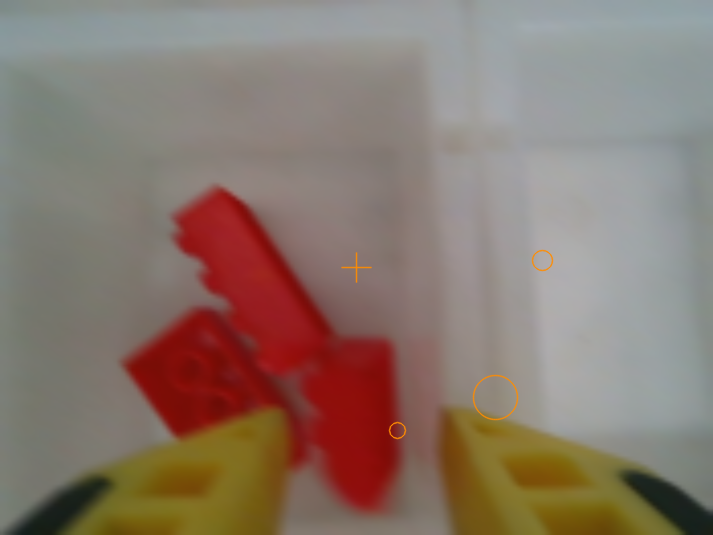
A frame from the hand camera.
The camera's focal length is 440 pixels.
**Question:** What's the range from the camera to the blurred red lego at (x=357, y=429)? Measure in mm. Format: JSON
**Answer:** {"estimate_mm": 139}

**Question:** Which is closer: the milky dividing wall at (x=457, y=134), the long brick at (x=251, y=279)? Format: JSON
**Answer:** {"estimate": "milky dividing wall"}

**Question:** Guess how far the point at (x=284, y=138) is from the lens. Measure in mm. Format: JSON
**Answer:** {"estimate_mm": 153}

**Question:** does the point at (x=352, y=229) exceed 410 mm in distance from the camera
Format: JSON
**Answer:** {"estimate": false}

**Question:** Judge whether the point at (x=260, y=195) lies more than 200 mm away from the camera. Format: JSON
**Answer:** {"estimate": false}

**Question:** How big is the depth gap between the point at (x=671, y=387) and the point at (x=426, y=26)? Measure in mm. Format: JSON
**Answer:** {"estimate_mm": 69}

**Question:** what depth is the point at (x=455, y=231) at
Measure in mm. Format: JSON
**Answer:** {"estimate_mm": 97}

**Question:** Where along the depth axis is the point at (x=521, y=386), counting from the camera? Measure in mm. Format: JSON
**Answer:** {"estimate_mm": 95}

